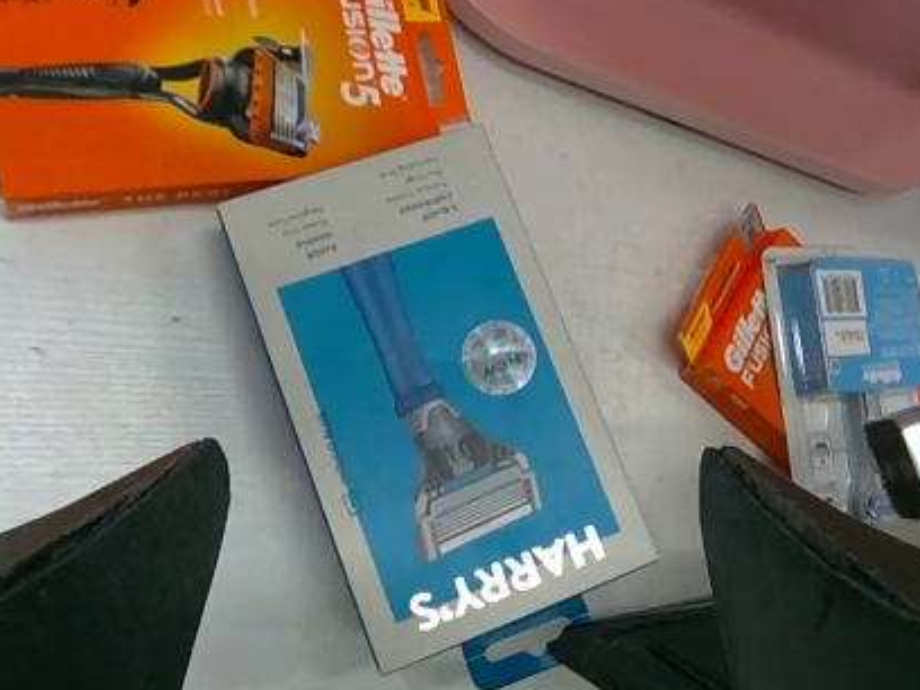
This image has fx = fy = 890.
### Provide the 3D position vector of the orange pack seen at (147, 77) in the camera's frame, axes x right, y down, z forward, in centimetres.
(-13.7, -11.0, 34.6)

